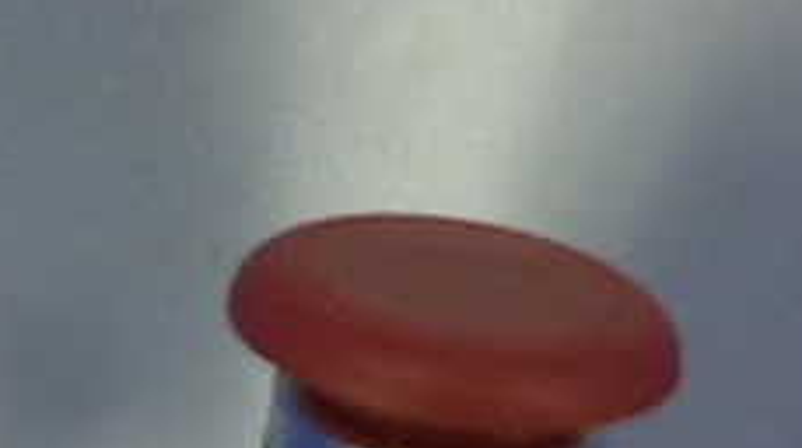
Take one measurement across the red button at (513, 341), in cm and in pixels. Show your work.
Real size ≈ 4.0 cm
Opposite edges: (246, 341), (677, 341)
Size in pixels = 677 − 246 = 431 px
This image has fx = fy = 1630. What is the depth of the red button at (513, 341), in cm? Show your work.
Depth = focal length × real size / size in pixels = 1630 × 4.0 / 431 = 15.1 cm
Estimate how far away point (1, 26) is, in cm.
20.8
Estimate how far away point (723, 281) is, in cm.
21.3
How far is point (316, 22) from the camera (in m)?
0.208
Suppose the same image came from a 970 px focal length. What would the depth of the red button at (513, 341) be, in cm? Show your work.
Depth = focal length × real size / size in pixels = 970 × 4.0 / 431 = 9.0 cm
